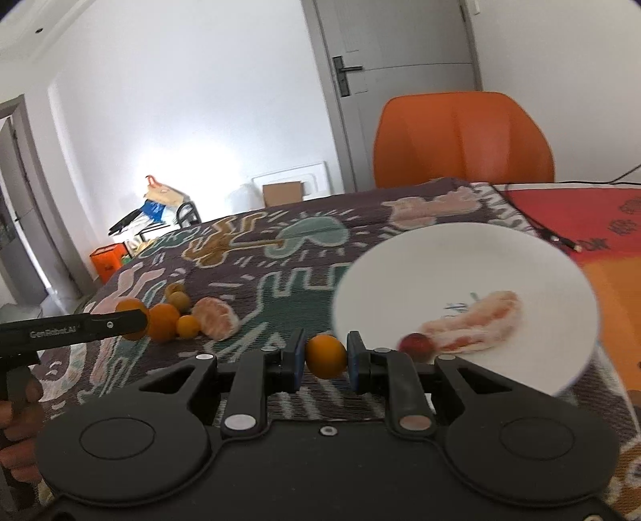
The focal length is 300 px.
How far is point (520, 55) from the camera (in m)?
0.814
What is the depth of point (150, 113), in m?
1.566
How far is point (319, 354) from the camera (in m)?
0.116
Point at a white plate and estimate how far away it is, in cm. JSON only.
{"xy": [406, 283], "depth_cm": 26.2}
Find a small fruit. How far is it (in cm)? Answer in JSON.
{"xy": [325, 355], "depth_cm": 11.5}
